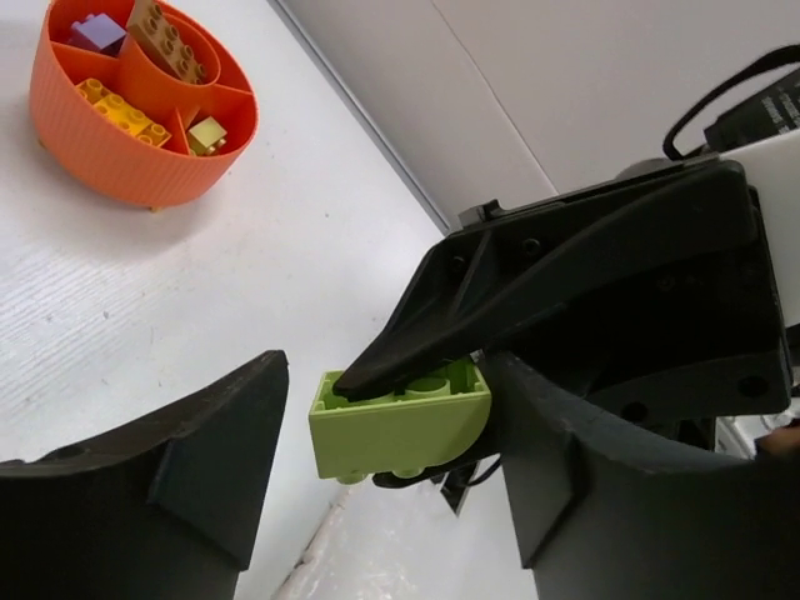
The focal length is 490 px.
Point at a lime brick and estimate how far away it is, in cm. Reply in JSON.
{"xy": [398, 431], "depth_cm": 13.1}
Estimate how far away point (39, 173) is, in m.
0.362
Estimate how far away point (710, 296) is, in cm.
13.7
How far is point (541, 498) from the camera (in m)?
0.093
